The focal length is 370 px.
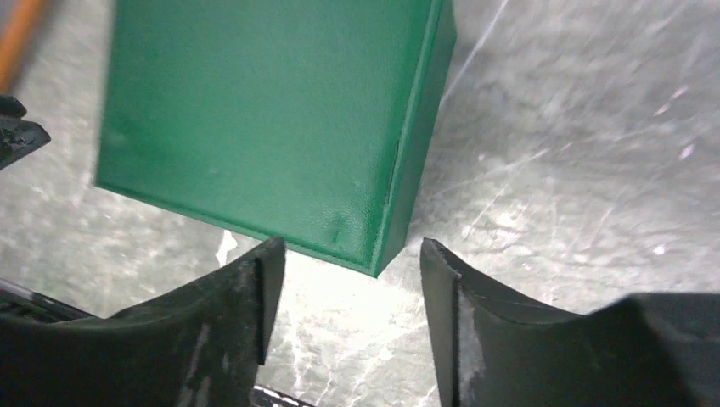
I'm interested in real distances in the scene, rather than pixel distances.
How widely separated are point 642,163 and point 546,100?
0.08m

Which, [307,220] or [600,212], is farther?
[600,212]

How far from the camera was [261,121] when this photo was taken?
0.22 meters

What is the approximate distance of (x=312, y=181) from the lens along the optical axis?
8.60 inches

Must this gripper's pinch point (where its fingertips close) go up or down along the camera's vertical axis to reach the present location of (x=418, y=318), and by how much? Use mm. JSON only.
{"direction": "down", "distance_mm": 77}

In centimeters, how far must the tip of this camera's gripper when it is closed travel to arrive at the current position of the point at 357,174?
7.0

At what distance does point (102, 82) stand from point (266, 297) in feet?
1.26

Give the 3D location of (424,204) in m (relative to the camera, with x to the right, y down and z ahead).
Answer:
(0.046, 0.002, 0.291)

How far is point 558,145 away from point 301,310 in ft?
0.82

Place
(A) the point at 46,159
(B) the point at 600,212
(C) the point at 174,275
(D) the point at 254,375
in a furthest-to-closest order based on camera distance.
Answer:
1. (A) the point at 46,159
2. (C) the point at 174,275
3. (B) the point at 600,212
4. (D) the point at 254,375

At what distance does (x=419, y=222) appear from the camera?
29.4 centimetres

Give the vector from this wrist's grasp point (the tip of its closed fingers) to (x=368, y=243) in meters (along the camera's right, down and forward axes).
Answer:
(0.007, 0.006, 0.064)

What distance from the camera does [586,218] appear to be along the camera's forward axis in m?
0.26

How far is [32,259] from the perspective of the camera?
431 millimetres

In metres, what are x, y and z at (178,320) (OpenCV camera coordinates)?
(-0.036, 0.022, 0.069)

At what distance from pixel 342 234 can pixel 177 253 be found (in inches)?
9.17

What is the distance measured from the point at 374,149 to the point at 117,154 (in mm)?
191

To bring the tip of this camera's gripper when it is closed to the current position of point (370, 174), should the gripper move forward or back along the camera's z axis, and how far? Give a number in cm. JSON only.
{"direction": "forward", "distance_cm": 5.8}

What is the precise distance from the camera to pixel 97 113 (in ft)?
1.25

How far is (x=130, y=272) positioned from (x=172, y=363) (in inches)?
15.55

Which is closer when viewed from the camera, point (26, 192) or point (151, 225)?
point (151, 225)

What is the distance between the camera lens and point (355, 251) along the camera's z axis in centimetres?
21.6

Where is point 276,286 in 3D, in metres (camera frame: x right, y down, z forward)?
(-0.032, 0.030, 0.131)

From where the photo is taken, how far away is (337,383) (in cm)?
32.9

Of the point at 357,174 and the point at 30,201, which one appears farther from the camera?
the point at 30,201

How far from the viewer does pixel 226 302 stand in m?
0.09

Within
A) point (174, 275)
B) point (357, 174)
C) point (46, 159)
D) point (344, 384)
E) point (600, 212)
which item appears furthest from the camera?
point (46, 159)
